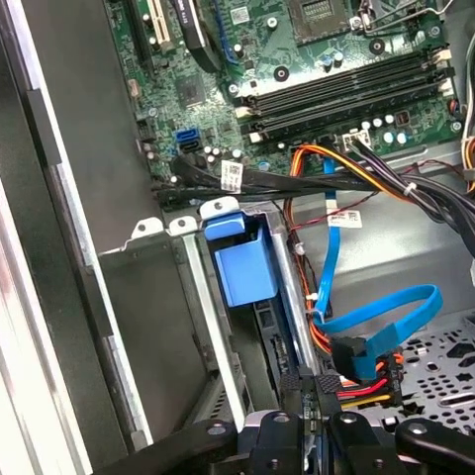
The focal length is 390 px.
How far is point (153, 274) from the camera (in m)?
0.278
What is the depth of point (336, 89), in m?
0.295
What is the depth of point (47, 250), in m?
0.162
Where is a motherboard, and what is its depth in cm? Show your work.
Location: (239, 81)
Edge pixels: (129, 94), (449, 58)
Apparent size = √((449 − 129)² + (94 − 58)²) = 322 px
Physical size ≈ 24.1 cm
Depth = focal length × physical size / apparent size = 390 × 24.1 / 322 = 29.2 cm
